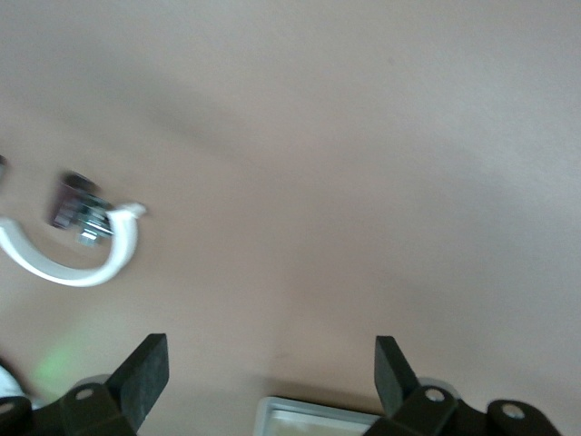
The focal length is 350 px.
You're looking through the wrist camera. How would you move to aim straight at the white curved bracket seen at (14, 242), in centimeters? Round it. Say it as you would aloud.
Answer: Left thirty-three centimetres, up one centimetre.
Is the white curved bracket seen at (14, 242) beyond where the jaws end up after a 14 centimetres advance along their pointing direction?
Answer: Yes.
